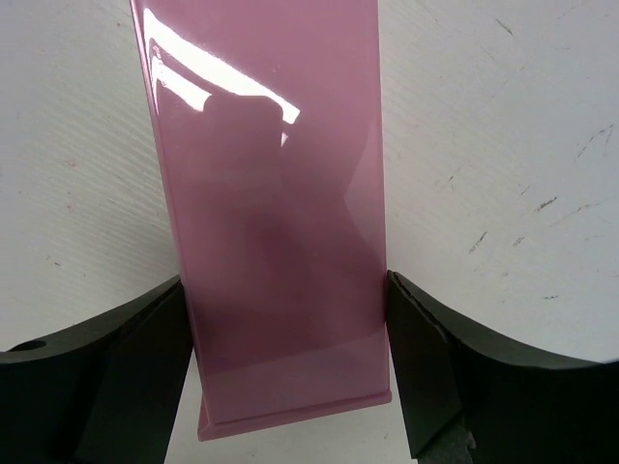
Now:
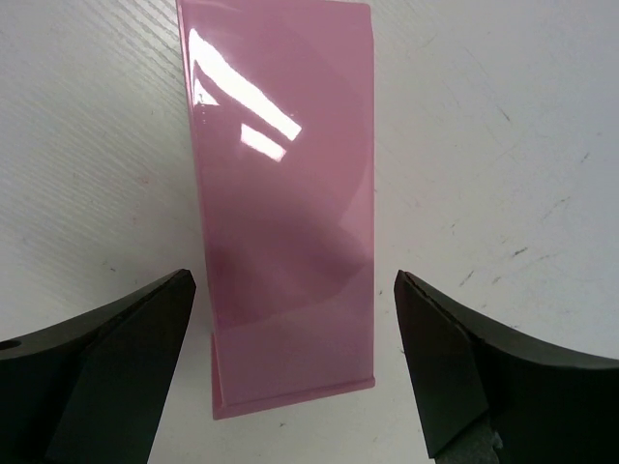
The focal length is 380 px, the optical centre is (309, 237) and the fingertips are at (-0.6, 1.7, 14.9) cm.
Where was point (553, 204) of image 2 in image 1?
[588, 137]
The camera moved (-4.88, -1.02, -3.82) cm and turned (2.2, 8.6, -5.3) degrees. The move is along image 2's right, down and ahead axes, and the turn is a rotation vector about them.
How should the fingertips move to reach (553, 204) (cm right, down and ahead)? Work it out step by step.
Match in image 1: (588, 137)
Lens distortion: small
Corrected for the turn = (588, 137) rotated by (-2.2, -8.6, 5.3) degrees = (513, 182)
Disparity in x = 513 - 553 = -40 px
Pixels from centre = 513 - 309 = 204 px
Depth = (focal length * move right - pixels from centre * move ahead) / disparity = (380 * (-4.88) - 204 * (-3.82)) / (-40) = (-1854.4 - (-779.28)) / (-40) = -1075.12 / (-40) = 26.9 cm
Right of the camera: about 17.5 cm
Down from the camera: about -2.4 cm
Offset = (right, down, depth) - fingertips = (17.5, -2.4, 26.9) - (-0.6, 1.7, 14.9) = (18.1, -4.1, 12.0) cm
Is that point where the fingertips would close? no
